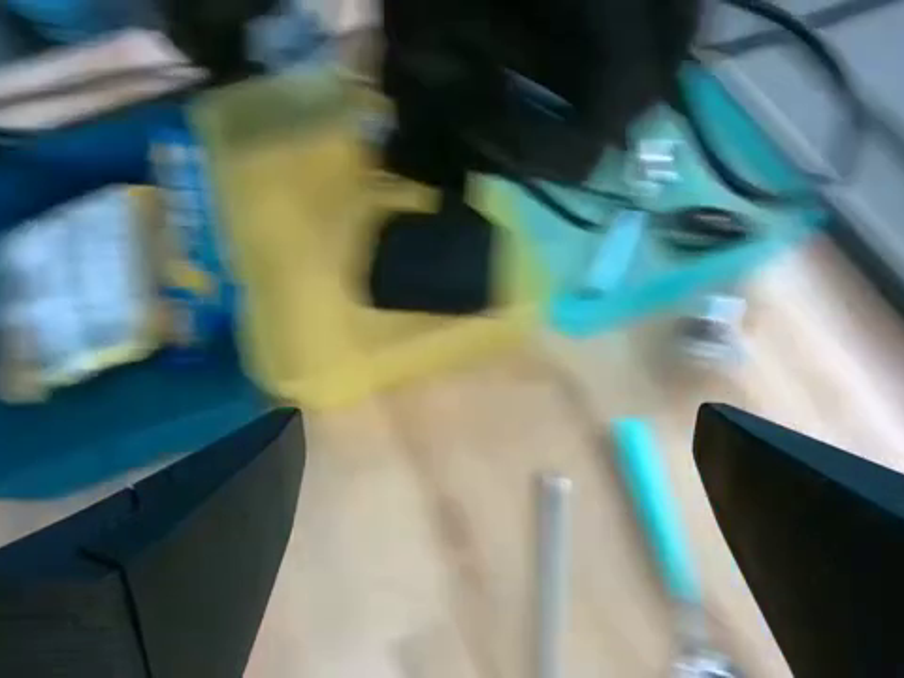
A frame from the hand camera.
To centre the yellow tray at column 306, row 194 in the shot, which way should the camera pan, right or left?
left
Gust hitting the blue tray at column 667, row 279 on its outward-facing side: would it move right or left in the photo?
left
